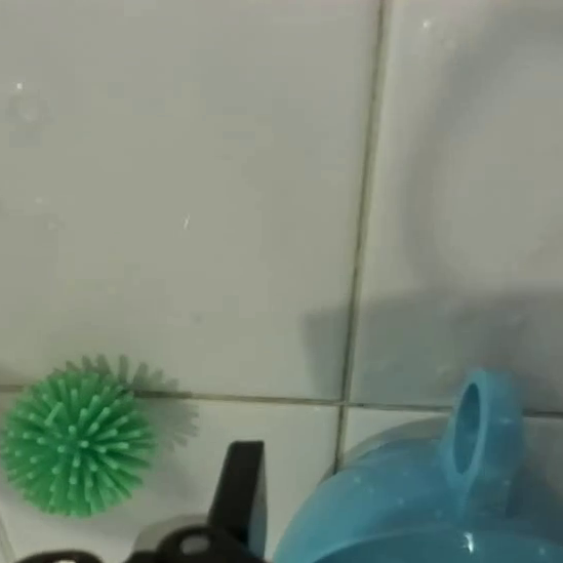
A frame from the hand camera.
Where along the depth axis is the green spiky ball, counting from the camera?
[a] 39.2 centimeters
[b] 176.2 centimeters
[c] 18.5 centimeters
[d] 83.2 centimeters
[c] 18.5 centimeters
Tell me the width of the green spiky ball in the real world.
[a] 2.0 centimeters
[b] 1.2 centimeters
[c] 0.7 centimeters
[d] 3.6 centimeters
[d] 3.6 centimeters
